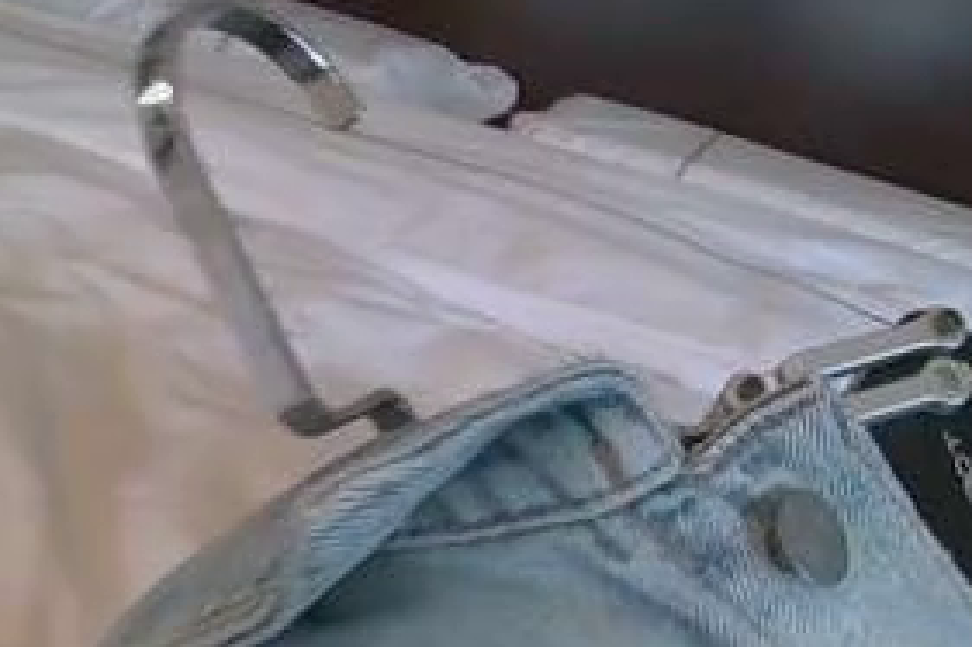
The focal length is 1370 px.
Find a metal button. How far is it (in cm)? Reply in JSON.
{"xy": [811, 551], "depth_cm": 26.8}
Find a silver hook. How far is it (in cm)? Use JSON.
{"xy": [278, 378], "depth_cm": 72.3}
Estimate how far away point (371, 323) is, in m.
0.83
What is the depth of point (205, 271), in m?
0.83
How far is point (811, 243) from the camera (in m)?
1.13
